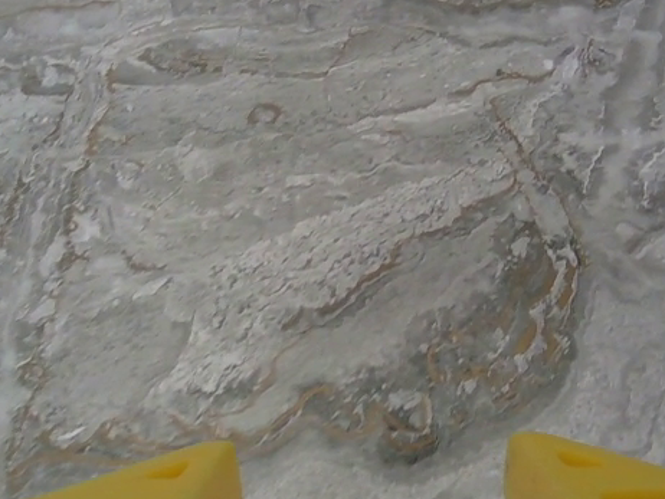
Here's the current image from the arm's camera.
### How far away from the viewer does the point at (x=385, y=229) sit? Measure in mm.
approx. 219 mm

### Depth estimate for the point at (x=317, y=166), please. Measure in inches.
approx. 9.2 in

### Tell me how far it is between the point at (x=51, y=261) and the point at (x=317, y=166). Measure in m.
approx. 0.114 m

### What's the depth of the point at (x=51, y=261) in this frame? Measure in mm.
approx. 231 mm

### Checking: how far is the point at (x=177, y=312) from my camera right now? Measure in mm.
approx. 217 mm

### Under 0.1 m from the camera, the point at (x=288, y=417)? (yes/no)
no

